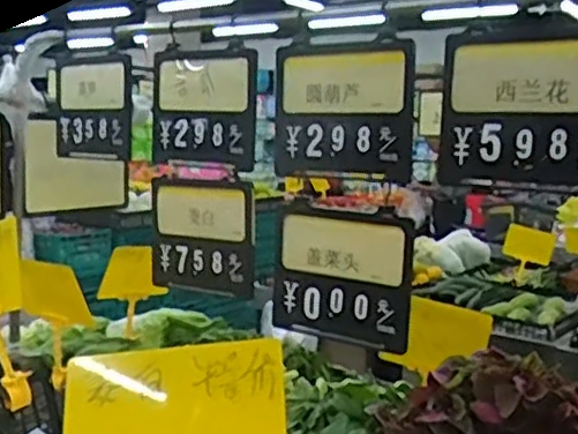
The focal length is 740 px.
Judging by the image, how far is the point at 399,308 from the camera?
3.517 ft

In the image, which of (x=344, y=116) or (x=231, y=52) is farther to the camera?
(x=231, y=52)

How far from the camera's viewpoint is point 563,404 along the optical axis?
1.03m

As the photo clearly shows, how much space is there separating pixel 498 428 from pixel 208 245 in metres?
0.57

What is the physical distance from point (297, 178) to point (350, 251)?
5.77 inches

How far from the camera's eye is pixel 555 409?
1.03 metres

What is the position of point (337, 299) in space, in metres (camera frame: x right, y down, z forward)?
(0.073, 0.124, 1.115)

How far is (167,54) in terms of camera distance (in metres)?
1.35

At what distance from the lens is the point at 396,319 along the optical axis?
1072mm

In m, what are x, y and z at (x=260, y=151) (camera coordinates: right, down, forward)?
(-0.047, -0.107, 1.220)

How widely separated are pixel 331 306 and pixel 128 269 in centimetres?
99.1

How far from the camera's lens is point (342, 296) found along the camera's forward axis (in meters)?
1.11

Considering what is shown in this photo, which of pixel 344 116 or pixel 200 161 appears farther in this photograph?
pixel 200 161

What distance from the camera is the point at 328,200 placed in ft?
3.70

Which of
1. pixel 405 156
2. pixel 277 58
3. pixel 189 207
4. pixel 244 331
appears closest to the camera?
pixel 405 156

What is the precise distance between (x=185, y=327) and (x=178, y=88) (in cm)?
114.1

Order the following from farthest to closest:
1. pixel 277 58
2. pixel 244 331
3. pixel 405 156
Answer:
pixel 244 331 > pixel 277 58 > pixel 405 156

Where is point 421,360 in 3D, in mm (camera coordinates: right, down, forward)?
(297, 322, 1665)

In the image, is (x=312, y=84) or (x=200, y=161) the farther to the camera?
(x=200, y=161)

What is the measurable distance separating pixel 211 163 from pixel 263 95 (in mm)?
164

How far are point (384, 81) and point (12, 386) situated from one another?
794 mm

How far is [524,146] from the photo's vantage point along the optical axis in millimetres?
951

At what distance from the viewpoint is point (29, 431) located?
1256mm
